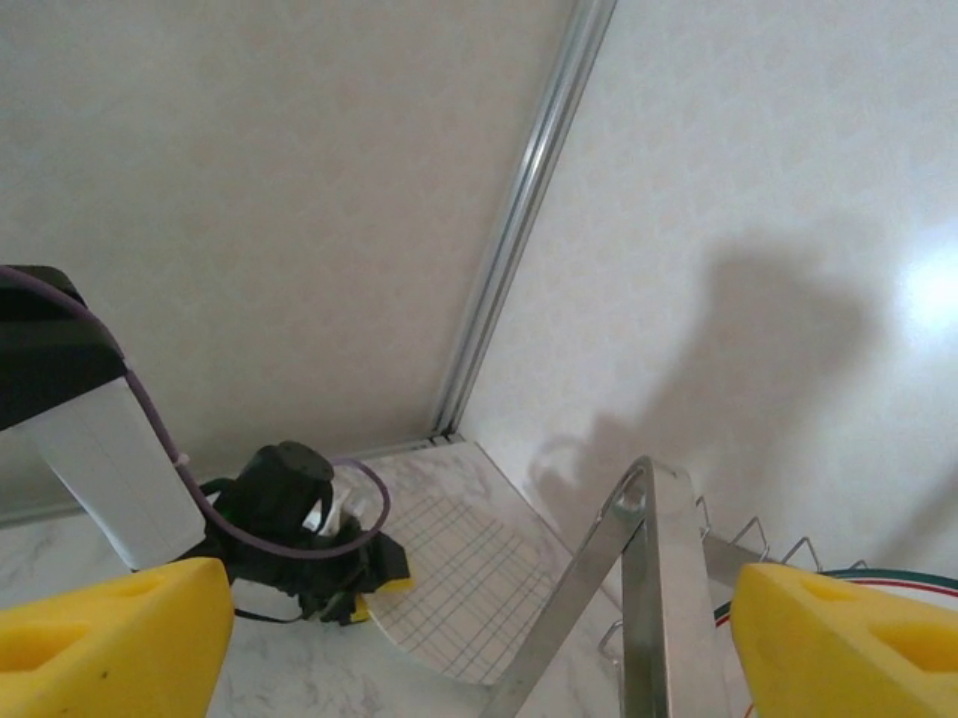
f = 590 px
Which way to the dish rack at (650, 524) from the tool tip, left or right?
A) left B) right
B)
Given the gripper's current pointing direction, how far ahead of the fingertips is the dish rack?
A) 8.6 in B) 4.7 in C) 2.6 in
B)
